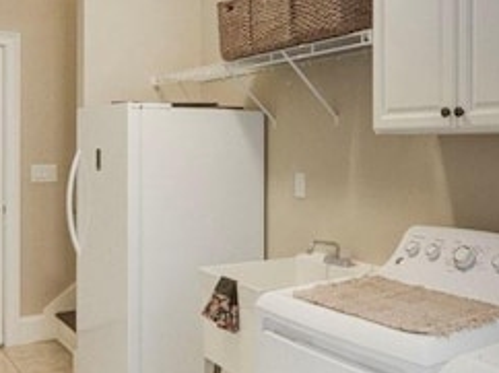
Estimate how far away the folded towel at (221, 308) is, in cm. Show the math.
Edge pixels: (223, 276), (223, 330)
Real span ≈ 20.4 cm
Apparent span = 330 − 276 = 54 px
Focal length ≈ 700 px
Distance from the camera = focal length × real span / apparent span = 700 × 20.4 / 54 = 264.4 cm
